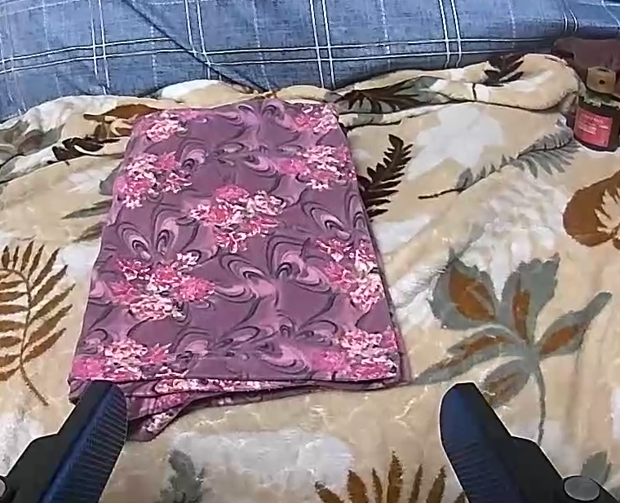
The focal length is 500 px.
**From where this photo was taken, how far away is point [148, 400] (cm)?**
29.6 cm

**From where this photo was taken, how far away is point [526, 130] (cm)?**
50.3 cm

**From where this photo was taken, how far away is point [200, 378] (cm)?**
29.4 cm

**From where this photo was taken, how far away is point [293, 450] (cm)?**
30.2 cm

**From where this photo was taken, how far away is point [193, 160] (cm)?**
39.8 cm

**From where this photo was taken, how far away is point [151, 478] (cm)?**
29.2 cm

